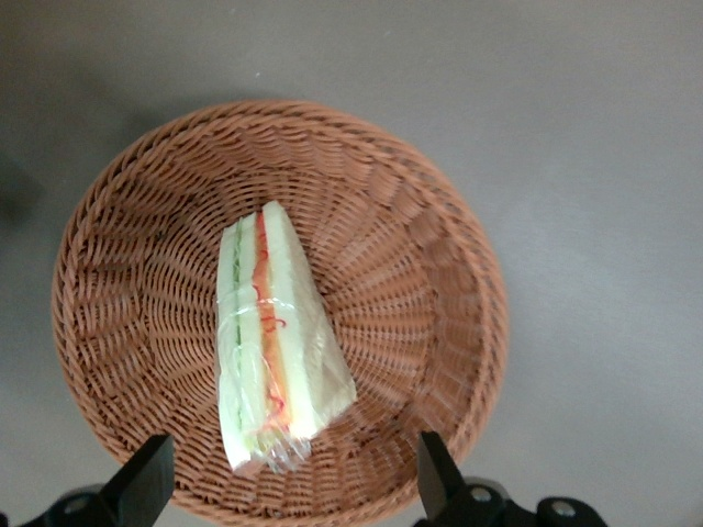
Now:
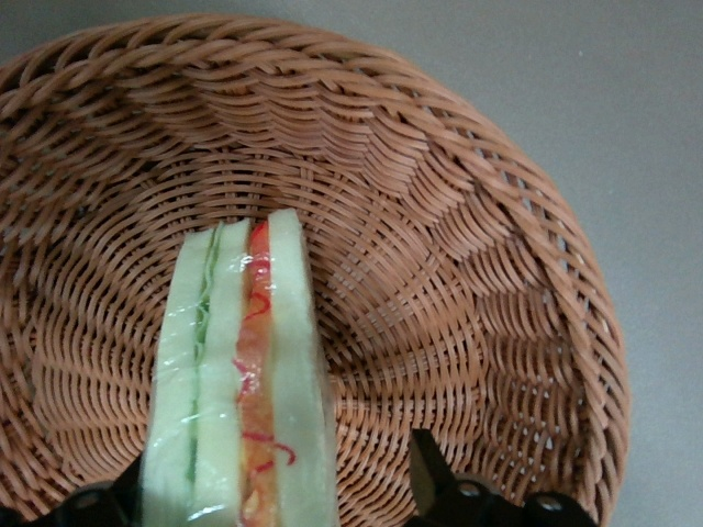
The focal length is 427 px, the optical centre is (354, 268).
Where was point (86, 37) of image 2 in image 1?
[150, 136]
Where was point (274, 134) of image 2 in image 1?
[258, 159]
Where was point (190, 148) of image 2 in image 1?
[213, 181]
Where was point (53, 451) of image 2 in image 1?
[174, 393]
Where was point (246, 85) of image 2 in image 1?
[235, 137]
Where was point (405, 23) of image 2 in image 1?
[319, 73]
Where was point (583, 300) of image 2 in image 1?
[448, 204]
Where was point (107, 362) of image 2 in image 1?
[193, 325]
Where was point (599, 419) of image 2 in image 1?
[478, 270]
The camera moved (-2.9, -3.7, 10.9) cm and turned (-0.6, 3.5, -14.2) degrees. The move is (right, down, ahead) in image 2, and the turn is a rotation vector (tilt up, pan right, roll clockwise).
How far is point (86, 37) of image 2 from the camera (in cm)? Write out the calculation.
In image 1: (150, 136)
Lens distortion: small
Without the rotation = (150, 136) rotated by (0.6, -3.5, 14.2) degrees = (157, 76)
Shift in x = 157 - 86 = 71 px
Pixels from centre = 157 - 354 = -197 px
Depth = (focal length * move right - pixels from centre * move ahead) / shift = (427 * (-2.9) - (-197) * 10.9) / 71 = (-1238.3 - (-2147.3)) / 71 = 909 / 71 = 12.8 cm
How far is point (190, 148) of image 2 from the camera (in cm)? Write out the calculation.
In image 1: (213, 181)
Lens distortion: small
Without the rotation = (213, 181) rotated by (0.6, -3.5, 14.2) degrees = (210, 139)
Shift in x = 210 - 190 = 20 px
Pixels from centre = 210 - 354 = -144 px
Depth = (focal length * move right - pixels from centre * move ahead) / shift = (427 * (-2.9) - (-144) * 10.9) / 20 = (-1238.3 - (-1569.6)) / 20 = 331.3 / 20 = 16.6 cm
